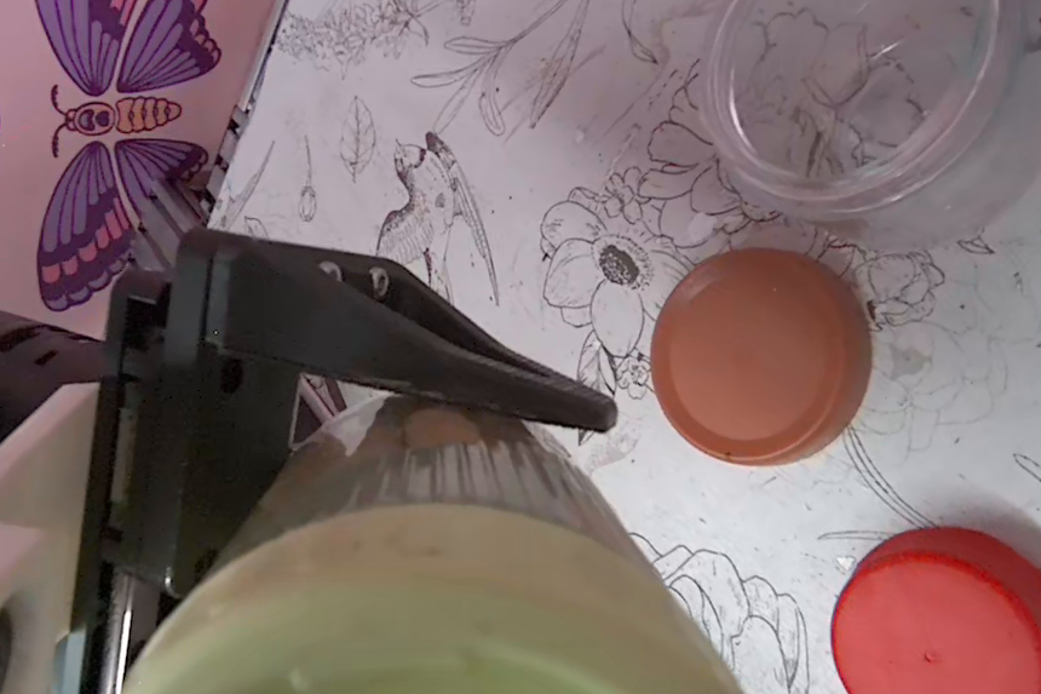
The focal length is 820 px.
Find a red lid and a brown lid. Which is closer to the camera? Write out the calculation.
Red lid: at (959, 647), depth ≈ 26.7 cm
Brown lid: at (757, 354), depth ≈ 32.5 cm
Comparison: 26.7 < 32.5
Closer: red lid
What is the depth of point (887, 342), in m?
0.31
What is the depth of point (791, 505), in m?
0.33
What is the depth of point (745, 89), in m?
0.25
